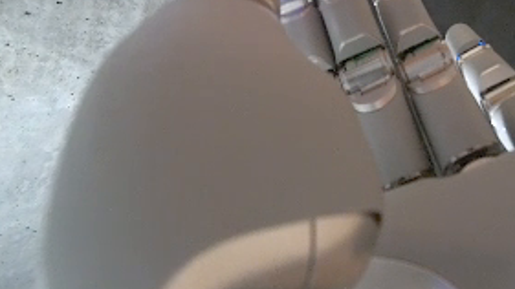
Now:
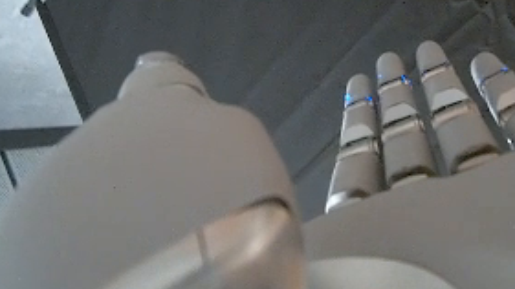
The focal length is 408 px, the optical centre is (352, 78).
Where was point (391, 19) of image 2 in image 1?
out of view
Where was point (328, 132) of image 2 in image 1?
hidden
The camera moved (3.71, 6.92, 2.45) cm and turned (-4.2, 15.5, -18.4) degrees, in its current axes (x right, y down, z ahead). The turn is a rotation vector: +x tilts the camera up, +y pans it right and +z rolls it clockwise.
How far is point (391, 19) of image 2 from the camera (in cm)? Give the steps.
Same point in image 1: out of view, so can't triangulate
Depth by eye ≈ 64.5 cm
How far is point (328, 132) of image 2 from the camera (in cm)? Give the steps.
Same point in image 1: hidden, so can't triangulate
Depth by eye ≈ 66.9 cm
